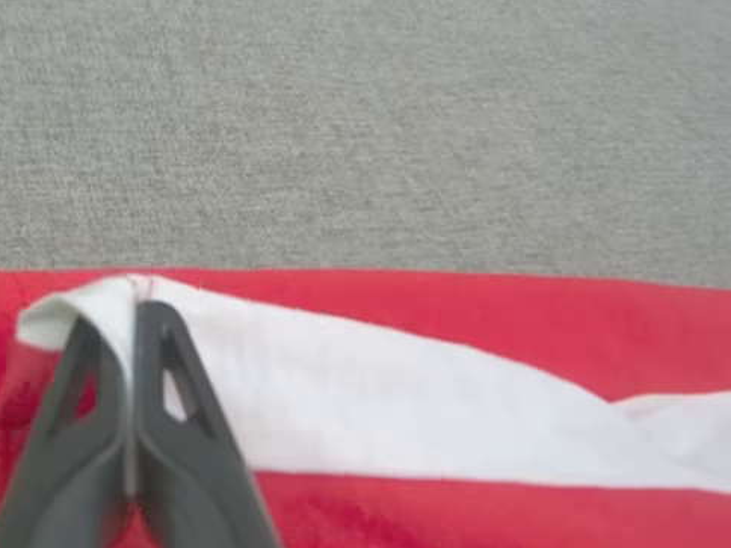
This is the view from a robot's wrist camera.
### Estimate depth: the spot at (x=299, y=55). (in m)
0.197 m

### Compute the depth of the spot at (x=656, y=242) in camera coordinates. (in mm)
222 mm

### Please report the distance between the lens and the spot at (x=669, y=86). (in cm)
27.4 cm

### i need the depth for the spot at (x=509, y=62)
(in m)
0.238 m

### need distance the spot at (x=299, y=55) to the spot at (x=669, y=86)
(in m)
0.136 m

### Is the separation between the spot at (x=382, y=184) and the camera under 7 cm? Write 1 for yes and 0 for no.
0

